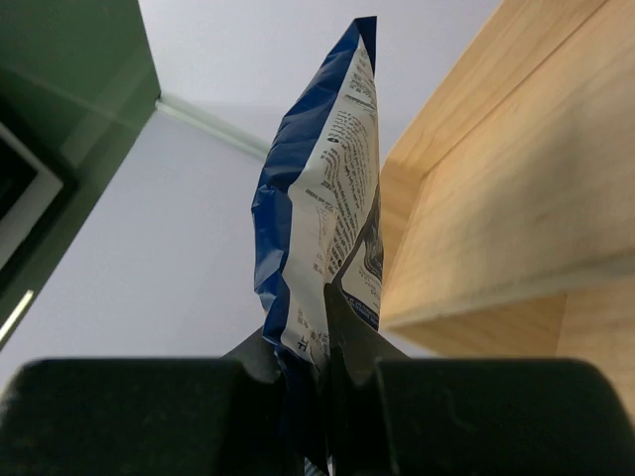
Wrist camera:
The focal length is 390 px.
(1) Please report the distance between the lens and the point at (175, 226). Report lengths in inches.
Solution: around 31.2 in
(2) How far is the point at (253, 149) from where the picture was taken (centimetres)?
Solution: around 85.1 cm
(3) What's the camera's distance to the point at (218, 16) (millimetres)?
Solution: around 581 mm
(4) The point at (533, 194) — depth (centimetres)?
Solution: around 21.5 cm
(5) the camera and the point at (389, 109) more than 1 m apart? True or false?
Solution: false
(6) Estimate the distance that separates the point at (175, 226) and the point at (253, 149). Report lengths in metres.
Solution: around 0.236 m
